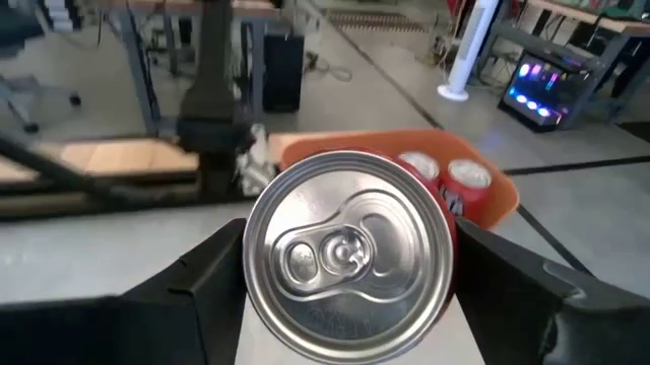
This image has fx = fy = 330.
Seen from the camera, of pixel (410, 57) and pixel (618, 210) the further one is pixel (410, 57).
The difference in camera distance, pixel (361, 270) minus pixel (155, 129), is -1.84 m.
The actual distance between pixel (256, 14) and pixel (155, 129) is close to 0.94 m.
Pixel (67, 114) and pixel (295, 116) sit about 1.48 m from each other.
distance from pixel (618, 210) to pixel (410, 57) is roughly 2.58 m
